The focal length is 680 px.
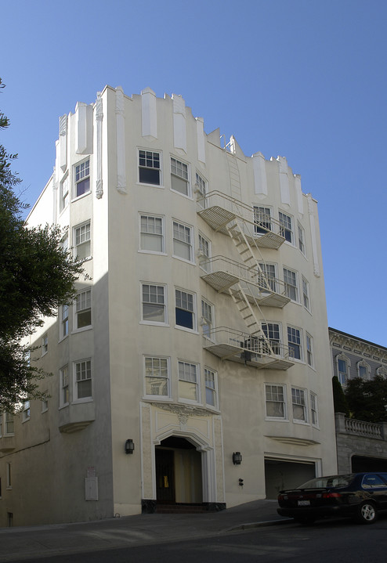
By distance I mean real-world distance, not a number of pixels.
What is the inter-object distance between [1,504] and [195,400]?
13813 mm

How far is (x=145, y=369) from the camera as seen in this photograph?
24.7 m

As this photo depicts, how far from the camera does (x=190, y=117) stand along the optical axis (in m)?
29.6

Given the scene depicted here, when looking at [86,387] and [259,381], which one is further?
[259,381]

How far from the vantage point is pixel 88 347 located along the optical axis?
2519 cm

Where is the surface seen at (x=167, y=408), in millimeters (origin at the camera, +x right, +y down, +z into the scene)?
(-955, 4617, 24672)

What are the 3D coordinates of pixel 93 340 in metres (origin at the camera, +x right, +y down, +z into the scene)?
(-3.68, 2.17, 25.02)

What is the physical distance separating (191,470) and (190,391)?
4311 millimetres

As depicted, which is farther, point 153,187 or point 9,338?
point 153,187

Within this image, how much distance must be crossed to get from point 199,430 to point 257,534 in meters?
9.73

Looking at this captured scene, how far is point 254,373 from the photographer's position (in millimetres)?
29328

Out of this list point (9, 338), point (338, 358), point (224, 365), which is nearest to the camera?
point (9, 338)

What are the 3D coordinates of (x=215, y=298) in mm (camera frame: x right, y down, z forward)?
(946, 730, 28719)

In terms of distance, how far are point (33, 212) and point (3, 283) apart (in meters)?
19.4

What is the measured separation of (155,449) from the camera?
2736 cm

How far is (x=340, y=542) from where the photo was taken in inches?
545

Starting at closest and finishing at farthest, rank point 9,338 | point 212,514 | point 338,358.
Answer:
1. point 9,338
2. point 212,514
3. point 338,358

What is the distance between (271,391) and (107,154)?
12.4 metres

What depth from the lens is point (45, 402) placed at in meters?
29.1

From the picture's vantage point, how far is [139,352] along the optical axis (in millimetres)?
24672

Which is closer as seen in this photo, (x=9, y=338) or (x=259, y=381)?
(x=9, y=338)

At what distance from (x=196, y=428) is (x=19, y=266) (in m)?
10.8

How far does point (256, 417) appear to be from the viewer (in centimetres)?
2875
